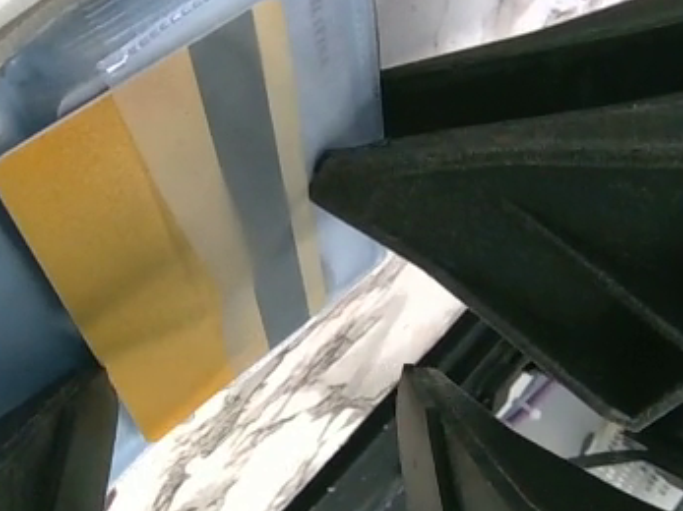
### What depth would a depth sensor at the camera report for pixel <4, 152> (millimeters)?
108 millimetres

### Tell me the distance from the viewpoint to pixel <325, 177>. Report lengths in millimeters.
155 millimetres

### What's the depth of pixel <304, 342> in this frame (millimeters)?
234 millimetres

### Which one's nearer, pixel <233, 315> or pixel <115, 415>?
pixel <115, 415>

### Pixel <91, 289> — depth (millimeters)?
129 millimetres

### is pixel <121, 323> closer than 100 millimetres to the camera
no

